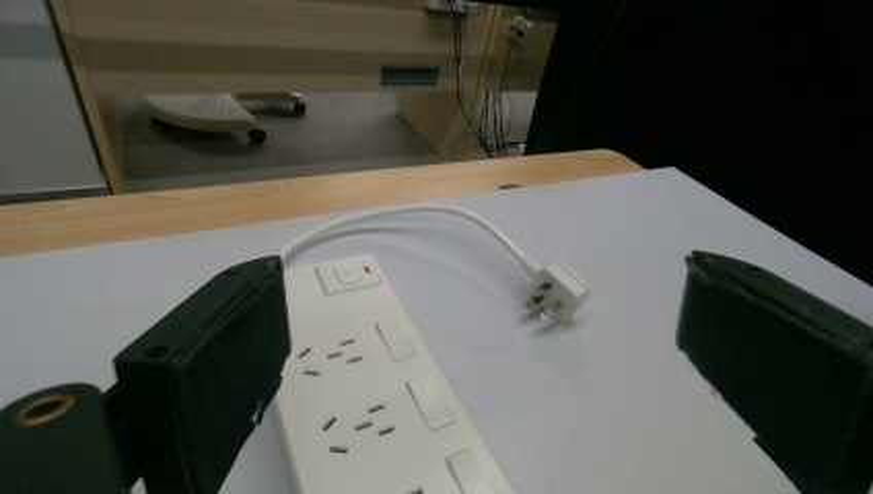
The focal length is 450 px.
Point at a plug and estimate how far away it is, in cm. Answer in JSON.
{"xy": [563, 289], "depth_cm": 30.6}
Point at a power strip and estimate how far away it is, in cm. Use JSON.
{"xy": [377, 429], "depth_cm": 20.9}
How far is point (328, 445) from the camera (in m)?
0.20
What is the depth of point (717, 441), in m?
0.27
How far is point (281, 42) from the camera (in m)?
1.24
